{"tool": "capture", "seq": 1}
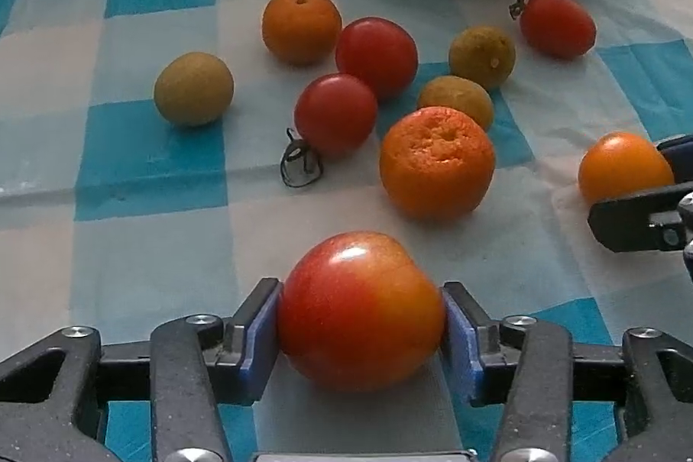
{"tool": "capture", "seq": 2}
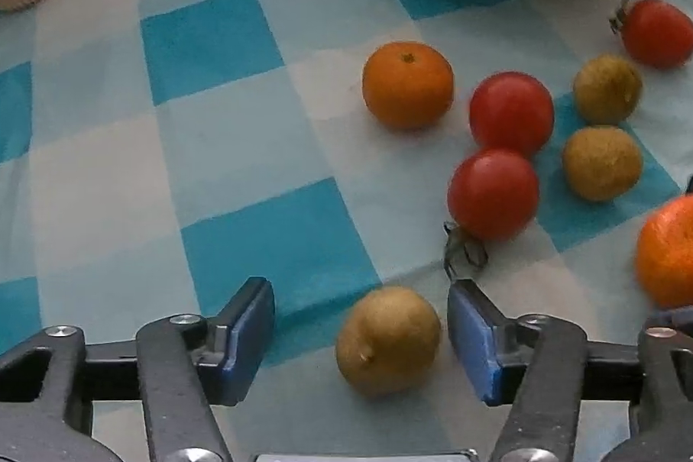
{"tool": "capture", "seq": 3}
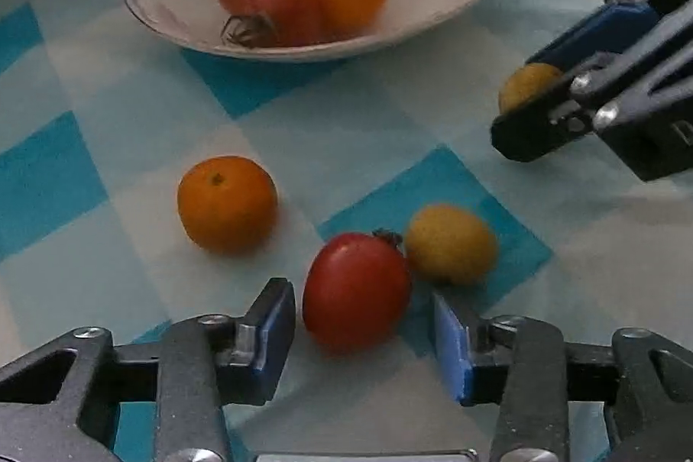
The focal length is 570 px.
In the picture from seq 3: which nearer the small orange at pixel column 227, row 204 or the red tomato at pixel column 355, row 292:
red tomato
